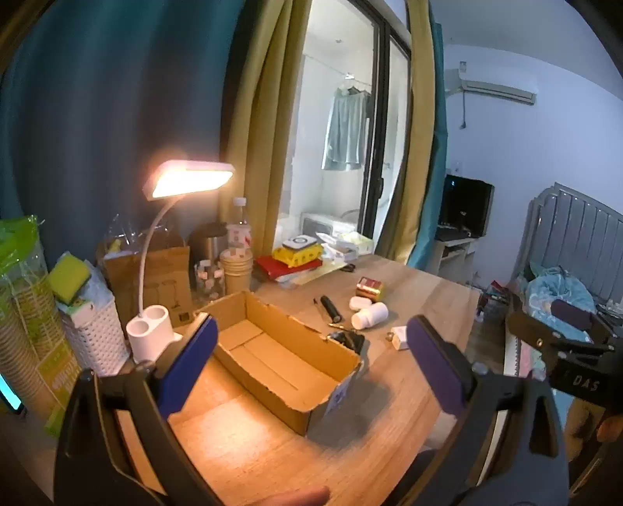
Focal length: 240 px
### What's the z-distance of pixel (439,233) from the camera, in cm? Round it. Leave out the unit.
139

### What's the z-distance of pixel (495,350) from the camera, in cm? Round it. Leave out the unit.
130

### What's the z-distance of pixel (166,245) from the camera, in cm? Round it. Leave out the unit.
41

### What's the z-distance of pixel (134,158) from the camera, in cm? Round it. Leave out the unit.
35

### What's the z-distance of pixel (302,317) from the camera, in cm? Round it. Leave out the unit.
51

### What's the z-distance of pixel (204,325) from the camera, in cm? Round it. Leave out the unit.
9

